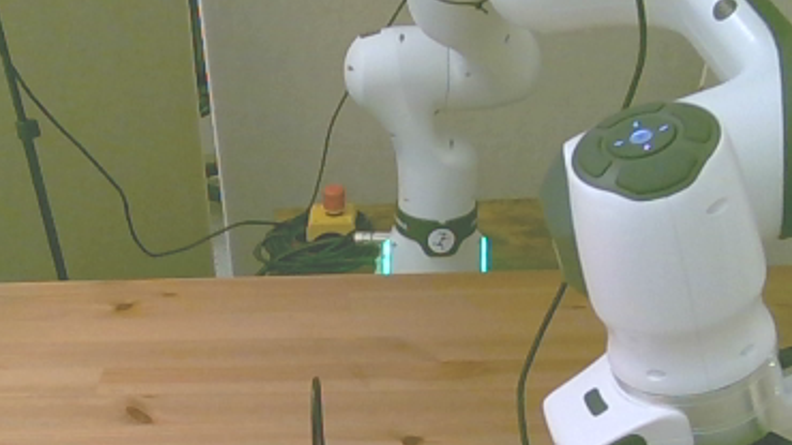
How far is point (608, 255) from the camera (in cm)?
40.6
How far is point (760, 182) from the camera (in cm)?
45.0
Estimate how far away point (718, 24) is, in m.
0.510
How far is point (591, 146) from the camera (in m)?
0.411
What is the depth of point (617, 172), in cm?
39.1
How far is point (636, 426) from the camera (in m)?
0.451
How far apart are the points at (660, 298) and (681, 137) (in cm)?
7.6
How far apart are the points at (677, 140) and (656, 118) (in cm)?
2.3
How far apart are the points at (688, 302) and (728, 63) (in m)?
0.203
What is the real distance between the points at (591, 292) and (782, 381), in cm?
11.4
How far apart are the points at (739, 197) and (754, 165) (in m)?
0.080
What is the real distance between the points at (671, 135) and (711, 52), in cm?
18.4
